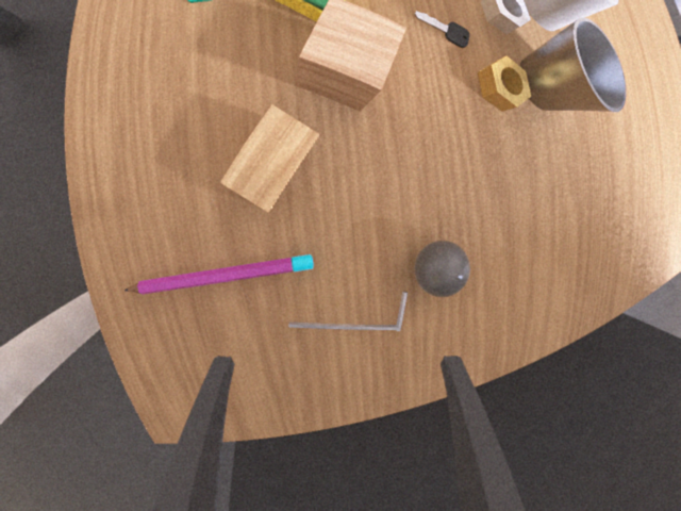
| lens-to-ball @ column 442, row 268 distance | 7.2in |
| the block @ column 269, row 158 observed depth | 6.0in |
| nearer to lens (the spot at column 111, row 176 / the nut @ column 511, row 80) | the spot at column 111, row 176 |
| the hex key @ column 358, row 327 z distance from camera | 8.5in |
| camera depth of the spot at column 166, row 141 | 6.7in |
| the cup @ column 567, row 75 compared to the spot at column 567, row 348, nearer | the cup @ column 567, row 75 |
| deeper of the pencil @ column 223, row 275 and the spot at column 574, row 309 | the spot at column 574, row 309 |
